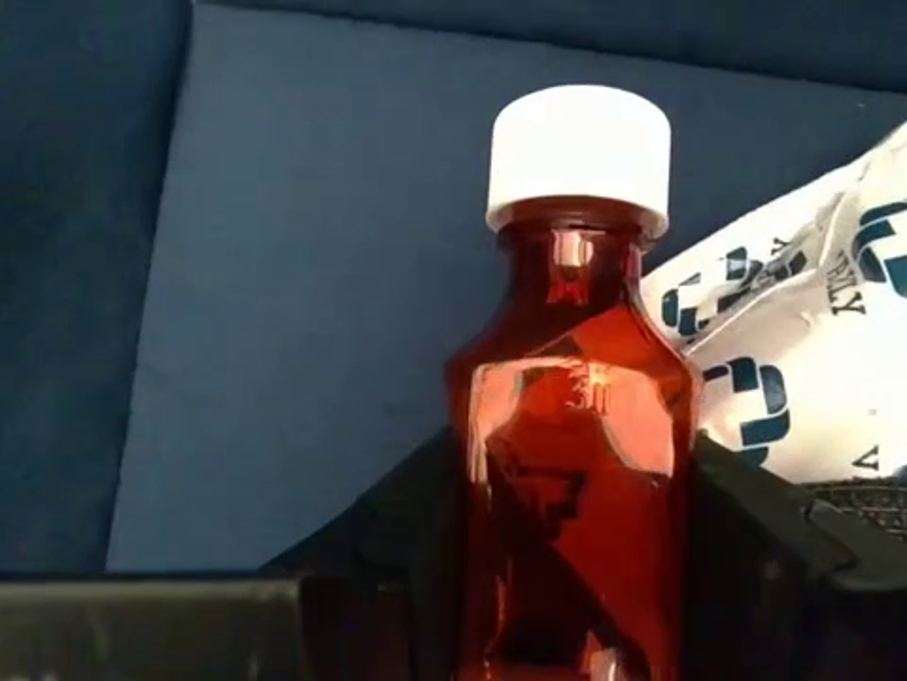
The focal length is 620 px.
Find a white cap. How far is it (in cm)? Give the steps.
Pixel: (581, 144)
Opposite edges: (492, 153), (667, 164)
Size in pixels = sqrt((667 - 492)^2 + (164 - 153)^2) = 175 px
Real size ≈ 2.5 cm
Depth = focal length * real size / size in pixels = 620 * 2.5 / 175 = 8.9 cm
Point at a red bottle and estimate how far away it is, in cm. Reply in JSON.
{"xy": [571, 386], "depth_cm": 7.8}
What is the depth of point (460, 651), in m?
0.08
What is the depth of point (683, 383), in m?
0.08
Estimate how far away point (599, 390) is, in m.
0.08
